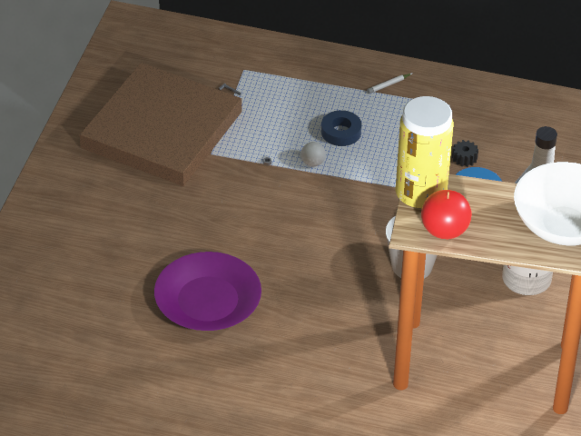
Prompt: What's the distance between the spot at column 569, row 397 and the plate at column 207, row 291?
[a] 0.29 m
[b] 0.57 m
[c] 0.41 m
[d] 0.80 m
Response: [b] 0.57 m

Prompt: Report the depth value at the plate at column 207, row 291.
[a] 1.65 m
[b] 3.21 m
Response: [b] 3.21 m

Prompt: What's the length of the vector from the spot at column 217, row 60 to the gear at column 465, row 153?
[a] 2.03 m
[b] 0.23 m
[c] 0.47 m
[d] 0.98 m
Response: [c] 0.47 m

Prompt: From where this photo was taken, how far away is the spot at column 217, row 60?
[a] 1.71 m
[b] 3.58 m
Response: [b] 3.58 m

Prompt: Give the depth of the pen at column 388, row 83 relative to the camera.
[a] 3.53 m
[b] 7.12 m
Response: [a] 3.53 m

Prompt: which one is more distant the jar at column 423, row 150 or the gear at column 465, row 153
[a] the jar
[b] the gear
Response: [b] the gear

